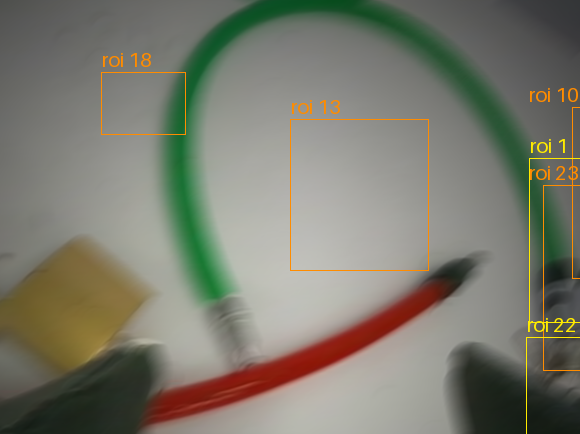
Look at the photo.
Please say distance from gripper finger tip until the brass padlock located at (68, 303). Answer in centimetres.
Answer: 10.3 centimeters
